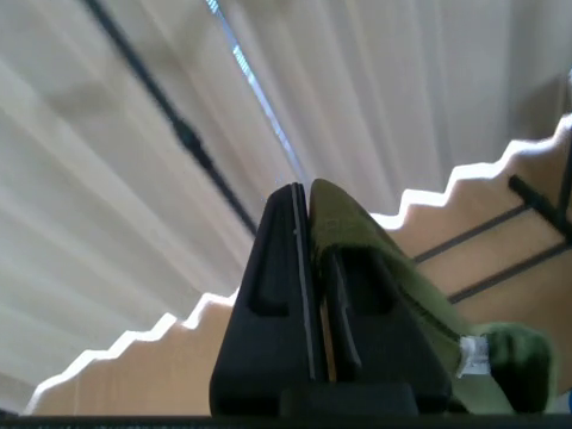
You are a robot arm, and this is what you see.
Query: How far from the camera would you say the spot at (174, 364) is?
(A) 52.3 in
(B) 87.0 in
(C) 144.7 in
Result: A
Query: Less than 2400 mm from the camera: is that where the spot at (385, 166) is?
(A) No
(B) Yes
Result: B
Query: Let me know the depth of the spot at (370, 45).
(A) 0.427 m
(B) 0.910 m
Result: B
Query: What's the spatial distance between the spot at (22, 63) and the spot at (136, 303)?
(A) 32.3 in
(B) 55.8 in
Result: A
